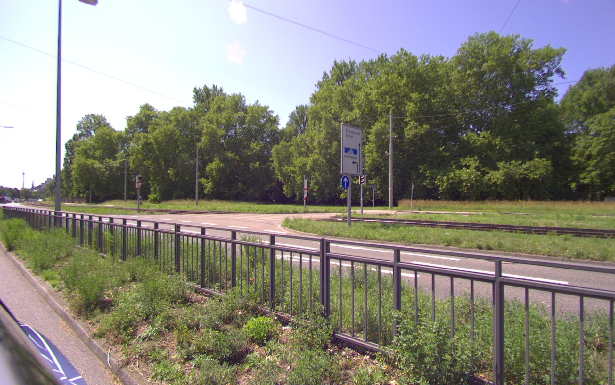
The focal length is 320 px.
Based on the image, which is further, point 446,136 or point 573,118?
point 573,118

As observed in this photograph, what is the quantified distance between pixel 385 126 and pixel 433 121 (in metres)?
6.42

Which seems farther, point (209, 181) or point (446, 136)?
point (209, 181)

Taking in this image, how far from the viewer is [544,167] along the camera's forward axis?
35.7 metres

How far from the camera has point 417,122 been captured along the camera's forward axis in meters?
41.1

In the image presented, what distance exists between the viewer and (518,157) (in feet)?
131

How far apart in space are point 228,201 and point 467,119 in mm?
44299

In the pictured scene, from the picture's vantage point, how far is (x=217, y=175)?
199ft

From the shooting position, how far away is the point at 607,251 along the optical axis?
7.85 meters

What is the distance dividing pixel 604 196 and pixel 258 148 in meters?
58.4

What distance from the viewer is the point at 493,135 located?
39.6 m

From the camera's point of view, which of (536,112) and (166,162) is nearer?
(536,112)

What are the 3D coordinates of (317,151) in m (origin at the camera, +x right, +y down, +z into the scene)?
(2.33, -5.97, 48.84)

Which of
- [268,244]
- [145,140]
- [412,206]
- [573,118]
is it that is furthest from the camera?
[145,140]

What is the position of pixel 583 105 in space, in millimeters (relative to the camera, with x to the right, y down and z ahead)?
(48168, -14336, 54897)

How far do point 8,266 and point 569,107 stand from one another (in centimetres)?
7652

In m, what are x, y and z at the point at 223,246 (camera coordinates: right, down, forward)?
(-2.54, 1.70, 10.20)

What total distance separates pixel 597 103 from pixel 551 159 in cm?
2285

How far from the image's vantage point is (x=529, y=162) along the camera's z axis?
36.2 metres

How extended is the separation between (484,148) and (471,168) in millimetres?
4110

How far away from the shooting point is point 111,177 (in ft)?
259

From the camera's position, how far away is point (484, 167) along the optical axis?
39.0 m

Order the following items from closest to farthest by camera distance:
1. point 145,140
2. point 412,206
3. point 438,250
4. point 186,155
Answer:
point 438,250 < point 412,206 < point 145,140 < point 186,155
